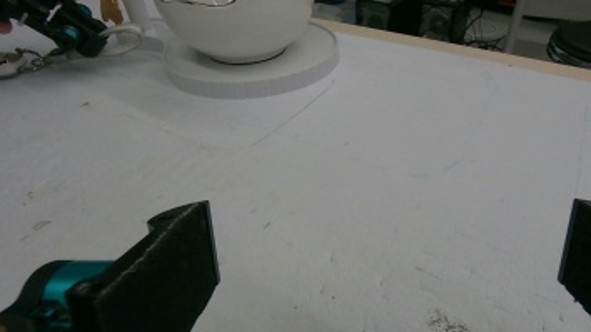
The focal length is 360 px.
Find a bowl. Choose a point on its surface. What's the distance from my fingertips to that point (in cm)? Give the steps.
Where the fingertips would meet: pixel (377, 221), depth ≈ 11.2 cm
Bowl: pixel (241, 30), depth ≈ 28.2 cm
Ahead = object depth − fingertip depth = 28.2 − 11.2 = 17.0 cm
Right of the fingertips ≈ -9.2 cm
Down from the fingertips ≈ -13.8 cm
Total distance = √(ahead² + right² + down²) = √(17.0² + (-9.2)² + (-13.8)²) = 23.8 cm
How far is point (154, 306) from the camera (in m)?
0.069
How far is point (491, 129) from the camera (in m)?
0.266
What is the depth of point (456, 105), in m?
0.292
